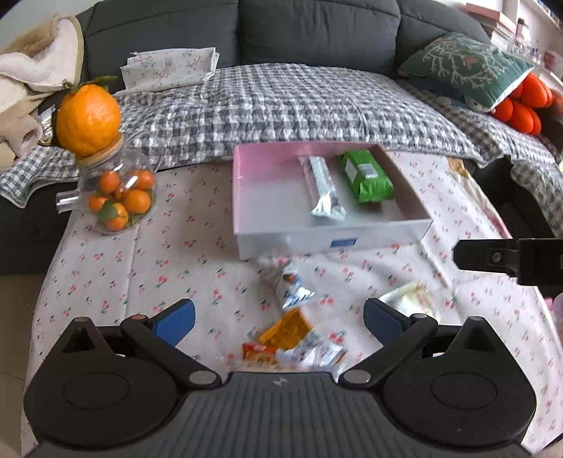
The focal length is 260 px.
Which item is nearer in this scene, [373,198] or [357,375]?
[357,375]

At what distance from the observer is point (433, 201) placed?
1.270 ft

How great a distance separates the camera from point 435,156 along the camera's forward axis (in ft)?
1.50

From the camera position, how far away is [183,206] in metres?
0.38

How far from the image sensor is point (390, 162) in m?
0.38

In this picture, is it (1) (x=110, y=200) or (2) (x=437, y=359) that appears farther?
(1) (x=110, y=200)

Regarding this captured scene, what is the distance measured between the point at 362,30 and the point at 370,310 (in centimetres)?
94.4

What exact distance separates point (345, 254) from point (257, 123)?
0.27 meters

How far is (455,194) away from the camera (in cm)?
40.2

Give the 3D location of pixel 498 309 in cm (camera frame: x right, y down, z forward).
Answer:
(29.2, 9.3, 24.9)

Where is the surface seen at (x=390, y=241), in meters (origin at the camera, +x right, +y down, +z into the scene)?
(0.142, 0.002, 0.315)

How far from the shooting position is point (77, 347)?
0.07 metres

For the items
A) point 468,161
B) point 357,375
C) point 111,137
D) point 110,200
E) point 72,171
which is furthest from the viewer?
point 468,161

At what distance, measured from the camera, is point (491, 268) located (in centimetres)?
10.8

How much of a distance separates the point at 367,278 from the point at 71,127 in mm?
404

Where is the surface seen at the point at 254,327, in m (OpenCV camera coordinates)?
(-0.026, 0.091, 0.260)

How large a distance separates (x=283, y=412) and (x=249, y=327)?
22.0cm

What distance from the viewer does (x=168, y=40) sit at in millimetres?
608

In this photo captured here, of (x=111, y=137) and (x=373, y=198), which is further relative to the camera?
(x=373, y=198)

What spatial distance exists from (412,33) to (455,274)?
3.103 ft

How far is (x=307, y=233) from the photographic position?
284 millimetres

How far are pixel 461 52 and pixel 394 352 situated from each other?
3.079 feet

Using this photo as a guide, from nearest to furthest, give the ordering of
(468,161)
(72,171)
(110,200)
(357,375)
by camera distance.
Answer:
(357,375)
(110,200)
(72,171)
(468,161)
